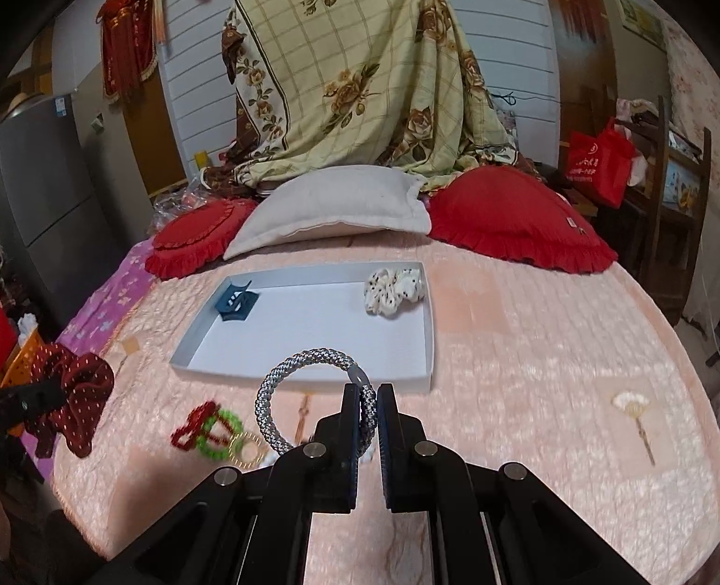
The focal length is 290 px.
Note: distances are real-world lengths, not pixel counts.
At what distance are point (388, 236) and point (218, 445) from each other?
458 mm

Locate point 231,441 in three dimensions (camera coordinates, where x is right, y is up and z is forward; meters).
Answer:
(-0.137, -0.154, 0.252)

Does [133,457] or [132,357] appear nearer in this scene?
[133,457]

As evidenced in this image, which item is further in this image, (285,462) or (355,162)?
(355,162)

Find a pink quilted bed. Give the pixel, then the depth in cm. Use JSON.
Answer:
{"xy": [522, 362], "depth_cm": 28.2}

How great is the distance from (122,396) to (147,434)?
11.3 centimetres

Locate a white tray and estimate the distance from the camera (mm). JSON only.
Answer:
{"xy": [429, 343], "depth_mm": 310}

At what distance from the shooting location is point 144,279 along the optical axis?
63.3 cm

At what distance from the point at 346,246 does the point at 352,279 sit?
0.410ft

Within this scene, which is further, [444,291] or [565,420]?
[444,291]

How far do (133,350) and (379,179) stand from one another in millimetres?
580

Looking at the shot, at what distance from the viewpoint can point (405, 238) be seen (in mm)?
535

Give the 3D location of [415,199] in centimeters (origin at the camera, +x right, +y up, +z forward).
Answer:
(10.9, 18.6, 54.3)

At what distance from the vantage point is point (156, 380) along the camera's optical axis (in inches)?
13.12

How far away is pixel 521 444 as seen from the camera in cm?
20.9

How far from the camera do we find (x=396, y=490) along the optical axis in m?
0.06

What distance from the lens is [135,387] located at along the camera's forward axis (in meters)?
0.33

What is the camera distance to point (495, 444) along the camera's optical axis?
0.22 meters

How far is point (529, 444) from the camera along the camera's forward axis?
0.21 metres
